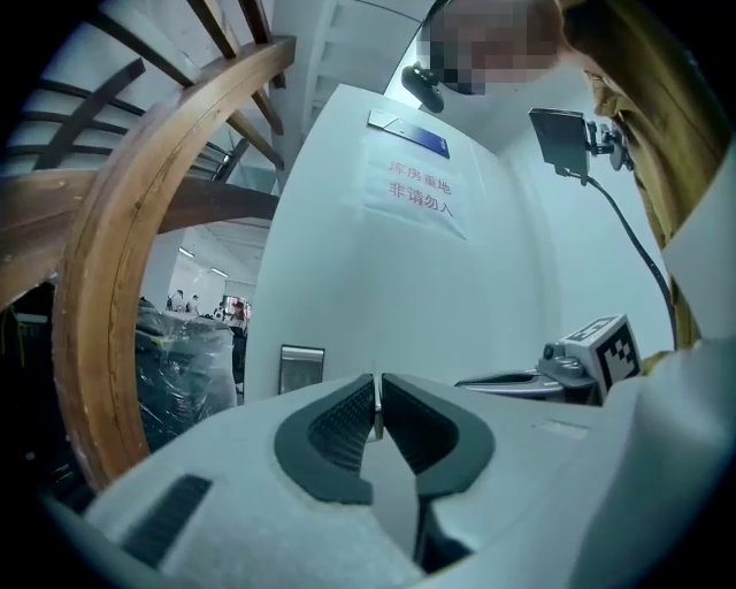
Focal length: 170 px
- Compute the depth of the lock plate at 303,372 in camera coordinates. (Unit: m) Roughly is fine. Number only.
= 0.25
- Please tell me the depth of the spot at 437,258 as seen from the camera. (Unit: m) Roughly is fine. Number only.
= 0.37
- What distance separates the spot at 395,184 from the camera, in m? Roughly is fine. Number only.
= 0.38
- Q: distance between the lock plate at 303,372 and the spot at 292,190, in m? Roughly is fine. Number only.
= 0.34
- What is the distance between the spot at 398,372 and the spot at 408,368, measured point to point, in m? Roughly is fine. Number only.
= 0.02
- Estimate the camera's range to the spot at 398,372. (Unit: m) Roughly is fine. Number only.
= 0.30
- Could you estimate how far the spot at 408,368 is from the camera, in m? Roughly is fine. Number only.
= 0.30
